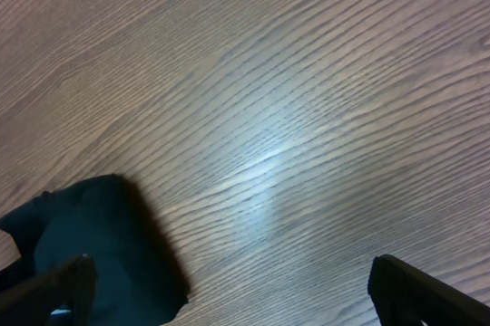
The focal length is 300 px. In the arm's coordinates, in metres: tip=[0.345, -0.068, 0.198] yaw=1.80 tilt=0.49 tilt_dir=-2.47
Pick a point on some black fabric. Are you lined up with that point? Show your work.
Black fabric: at (86, 218)
Where the gripper would land: (279, 199)
Gap right in the picture ~ -0.212 m
Gap up in the picture ~ -0.028 m
Picture right, in the arm's axes = (cos(yaw), sin(yaw)) = (cos(1.80), sin(1.80)) = (-0.227, 0.974)
Picture up, in the arm's axes = (-sin(yaw), cos(yaw)) = (-0.974, -0.227)
Move = gap right * picture right + gap up * picture up = -0.212 * (-0.227, 0.974) + (-0.028) * (-0.974, -0.227) = (0.075, -0.200) m
New position = tip + move = (0.345, -0.068) + (0.075, -0.200) = (0.420, -0.268) m
Length of the move = sqrt(0.075**2 + (-0.200)**2) = 0.214 m
Lined up (within 0.02 m)? 0.214 >= 0.02, so no
